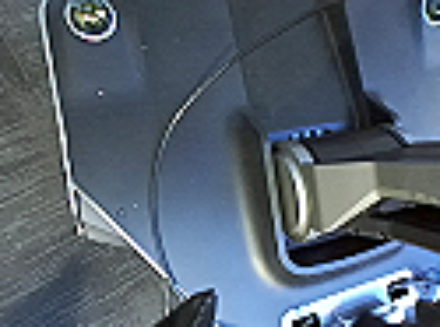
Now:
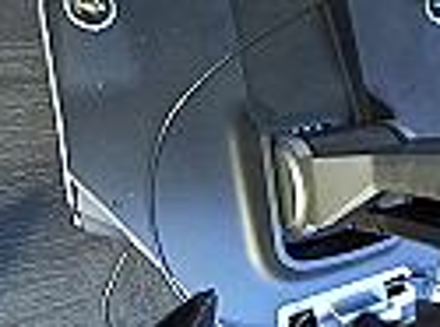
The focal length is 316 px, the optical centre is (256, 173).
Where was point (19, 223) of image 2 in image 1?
[67, 292]
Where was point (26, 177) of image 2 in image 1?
[58, 250]
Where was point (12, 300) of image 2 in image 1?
out of view
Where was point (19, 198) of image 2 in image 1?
[59, 271]
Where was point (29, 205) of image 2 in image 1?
[70, 274]
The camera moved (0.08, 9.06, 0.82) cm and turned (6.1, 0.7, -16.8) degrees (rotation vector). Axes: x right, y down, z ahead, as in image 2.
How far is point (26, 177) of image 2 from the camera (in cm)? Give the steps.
Match in image 1: (58, 250)
Lens distortion: small
Without the rotation = (58, 250) rotated by (-6.1, -0.7, 16.8) degrees = (29, 223)
Disparity in y = 223 - 177 = 46 px
Pixels from centre = 223 - 173 = 50 px
Depth = (focal length * move down - pixels from centre * move ahead) / disparity = (316 * 9.06 - 50 * 0.82) / 46 = (2862.96 - 41) / 46 = 2821.96 / 46 = 61.3 cm
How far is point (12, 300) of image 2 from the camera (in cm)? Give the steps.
Match in image 1: out of view, so can't triangulate
Depth by eye ≈ 60.7 cm
